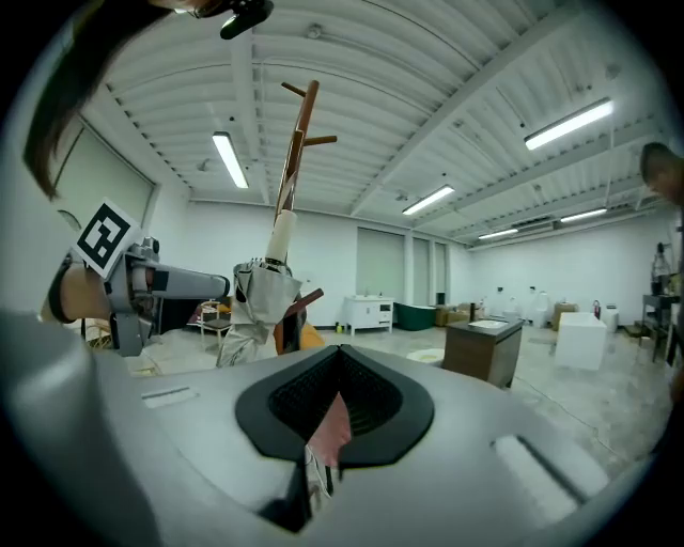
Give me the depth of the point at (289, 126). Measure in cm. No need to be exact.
148 centimeters
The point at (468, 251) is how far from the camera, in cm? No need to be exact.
458 centimeters
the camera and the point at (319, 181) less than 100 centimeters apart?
no
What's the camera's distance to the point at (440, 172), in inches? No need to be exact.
82 inches
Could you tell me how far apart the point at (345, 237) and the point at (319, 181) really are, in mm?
1448 millimeters
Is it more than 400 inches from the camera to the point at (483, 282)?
no
